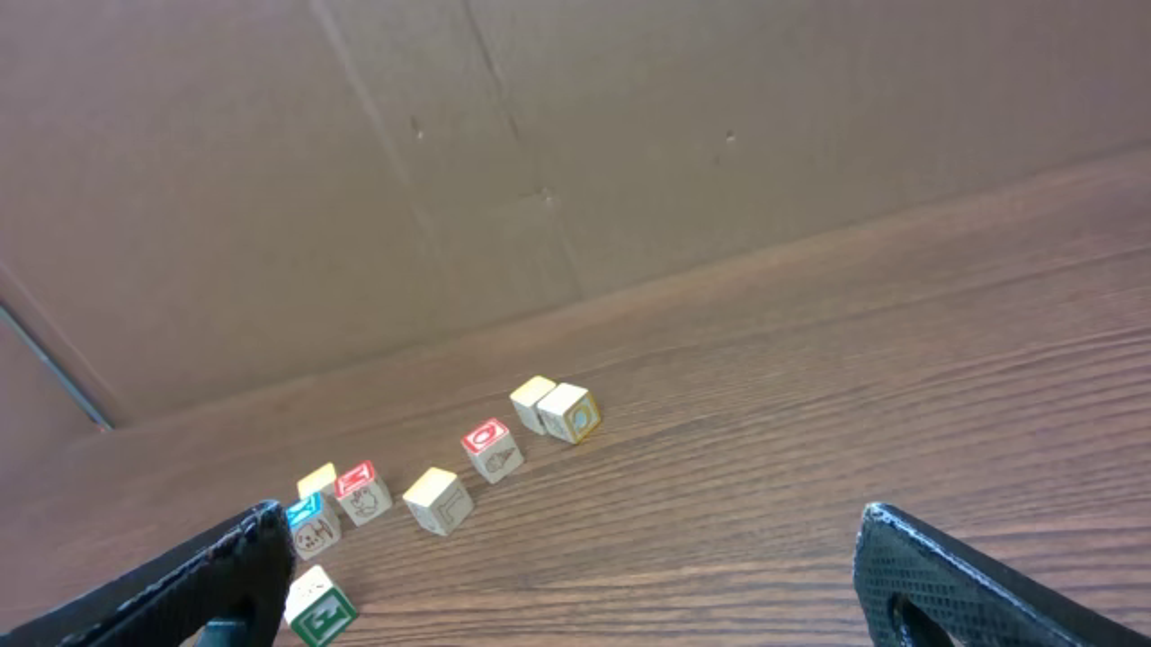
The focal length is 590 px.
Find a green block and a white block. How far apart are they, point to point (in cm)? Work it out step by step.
Green block: at (326, 619), depth ≈ 35.0 cm
White block: at (437, 500), depth ≈ 38.8 cm
Gap across the image ≈ 8.5 cm
Depth gap = 38.8 − 35.0 = 3.8 cm
Total distance = √(gap across the image² + depth gap²) = √(8.5² + 3.8²) = 9.3 cm
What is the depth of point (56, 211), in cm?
73.8
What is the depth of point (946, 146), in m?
0.52
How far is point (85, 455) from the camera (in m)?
0.84
